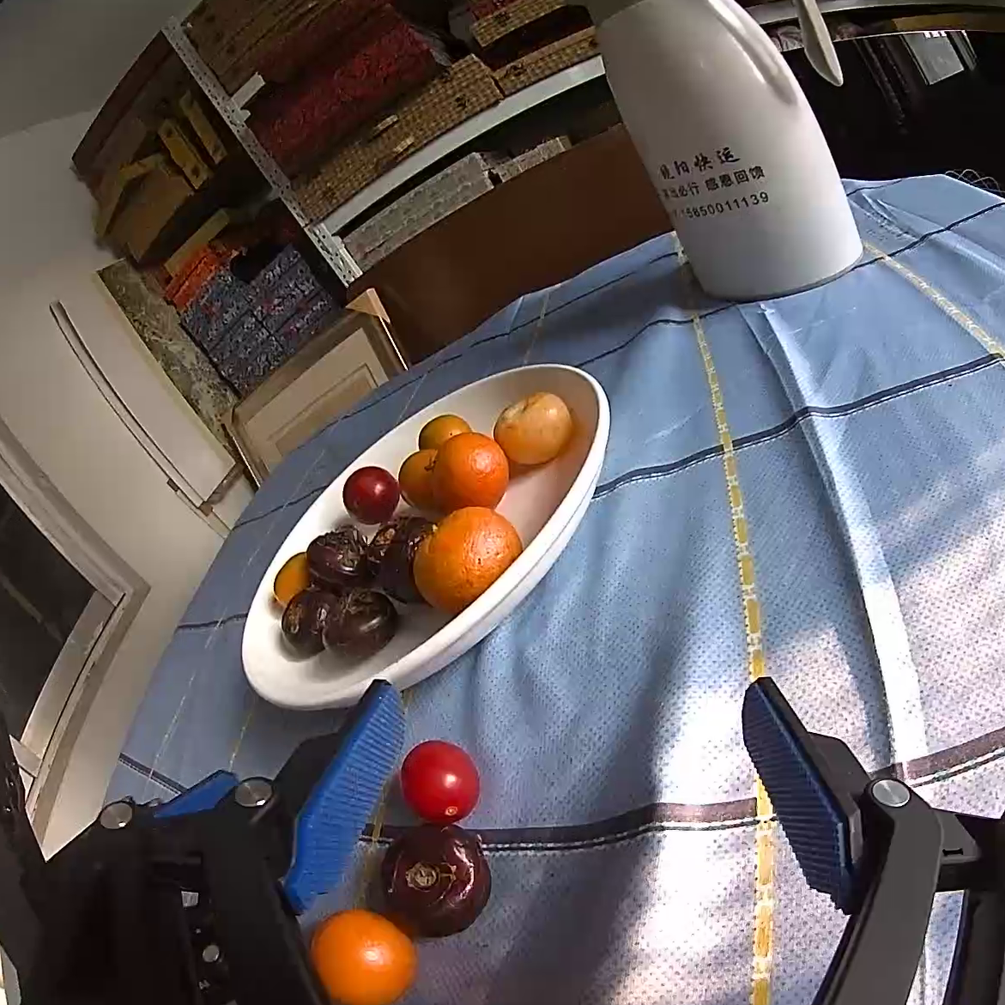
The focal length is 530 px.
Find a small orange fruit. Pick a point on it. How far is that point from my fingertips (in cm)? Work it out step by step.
Where the fingertips would meet: pixel (579, 692), depth: about 12.9 cm
Small orange fruit: pixel (474, 545), depth: about 20.0 cm
Ahead = object depth - fingertip depth = 20.0 - 12.9 = 7.1 cm
Right of the fingertips: about -4.0 cm
Down from the fingertips: about -3.7 cm
Total distance = sqrt(ahead^2 + right^2 + down^2) = sqrt(7.1^2 + (-4.0)^2 + (-3.7)^2) = 8.9 cm
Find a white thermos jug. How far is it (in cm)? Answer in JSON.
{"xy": [717, 115], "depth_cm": 23.9}
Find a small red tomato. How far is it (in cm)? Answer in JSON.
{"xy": [440, 781], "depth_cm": 16.0}
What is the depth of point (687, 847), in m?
0.127
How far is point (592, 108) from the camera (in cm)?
87.0
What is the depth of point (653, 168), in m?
0.302
